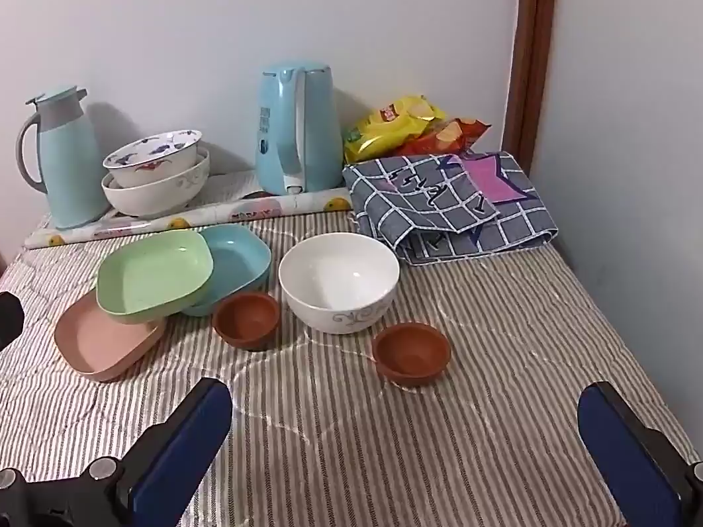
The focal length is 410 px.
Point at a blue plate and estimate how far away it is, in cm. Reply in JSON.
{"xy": [240, 255], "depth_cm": 49.7}
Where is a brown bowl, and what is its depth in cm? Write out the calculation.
Location: (414, 353)
Endpoints: (373, 354), (450, 354)
Apparent size = 450 - 373 = 77 px
True size: about 7.2 cm
Depth = focal length * true size / apparent size = 410 * 7.2 / 77 = 38.3 cm
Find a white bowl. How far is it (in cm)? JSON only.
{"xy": [336, 279], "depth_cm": 44.8}
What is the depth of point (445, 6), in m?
0.633
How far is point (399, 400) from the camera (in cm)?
35.5
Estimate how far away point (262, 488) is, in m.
0.277
